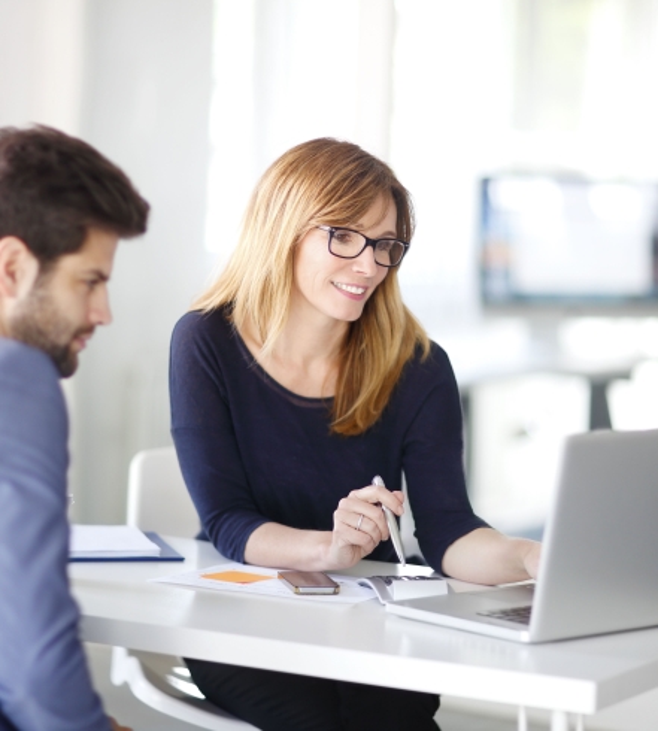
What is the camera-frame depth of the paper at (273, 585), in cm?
361.2
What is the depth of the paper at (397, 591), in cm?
358.2
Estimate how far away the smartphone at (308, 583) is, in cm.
358.7
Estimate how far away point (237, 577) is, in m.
3.649
